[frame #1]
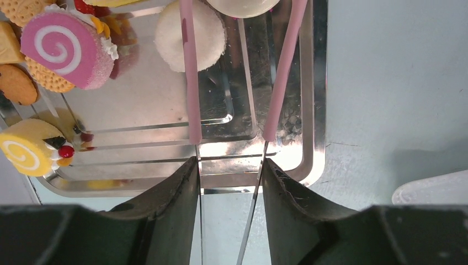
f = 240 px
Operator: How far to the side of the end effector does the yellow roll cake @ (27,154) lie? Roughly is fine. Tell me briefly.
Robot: 22 cm to the left to line up with the yellow roll cake @ (27,154).
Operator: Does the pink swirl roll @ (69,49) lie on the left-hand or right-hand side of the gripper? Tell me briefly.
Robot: Easy: left.
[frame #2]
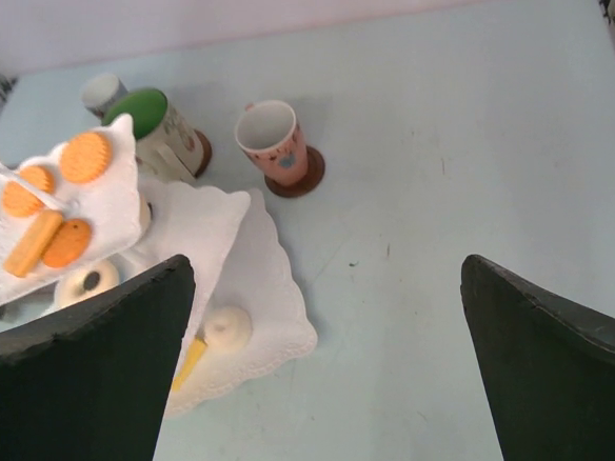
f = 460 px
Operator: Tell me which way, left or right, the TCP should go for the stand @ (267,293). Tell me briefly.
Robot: Left!
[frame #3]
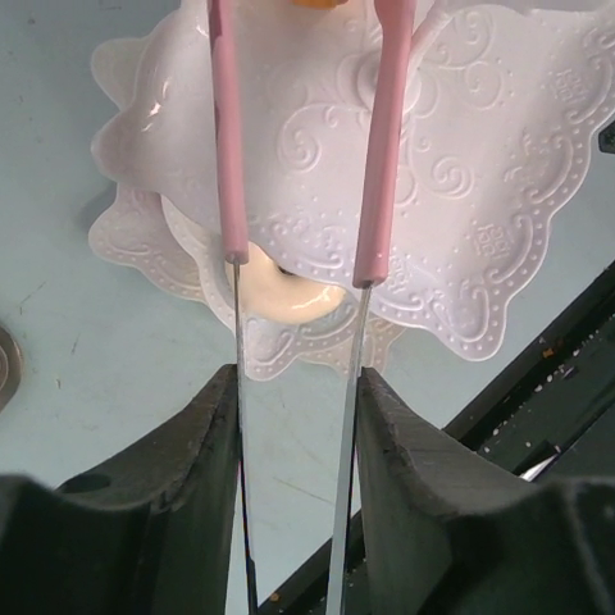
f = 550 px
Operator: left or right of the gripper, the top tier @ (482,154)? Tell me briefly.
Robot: right
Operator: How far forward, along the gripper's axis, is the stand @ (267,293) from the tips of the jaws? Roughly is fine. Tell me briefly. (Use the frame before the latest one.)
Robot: About 20 cm.
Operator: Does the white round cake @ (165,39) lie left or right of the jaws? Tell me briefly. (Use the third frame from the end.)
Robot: left
